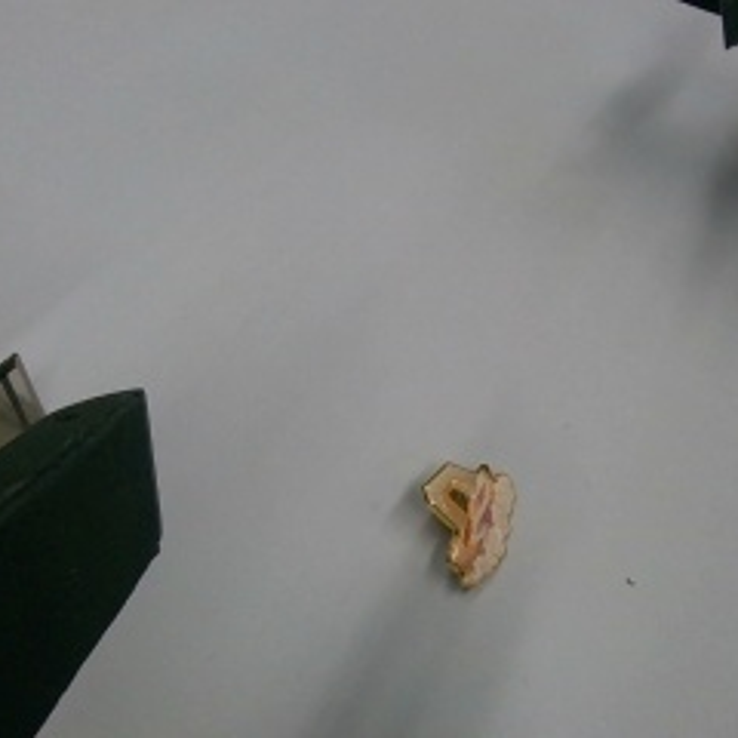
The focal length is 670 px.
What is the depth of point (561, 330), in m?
0.258
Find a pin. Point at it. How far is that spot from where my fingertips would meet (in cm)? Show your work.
Where the fingertips would meet: pixel (478, 413), depth ≈ 11.4 cm
Pin: pixel (468, 496), depth ≈ 19.7 cm
Forward = object depth − fingertip depth = 19.7 − 11.4 = 8.3 cm
Right of the fingertips ≈ 0.4 cm
Down from the fingertips ≈ 3.0 cm
Straight-line distance = √(forward² + right² + down²) = √(8.3² + 0.4² + 3.0²) = 8.8 cm
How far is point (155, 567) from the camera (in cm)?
18.0
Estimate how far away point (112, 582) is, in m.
0.077
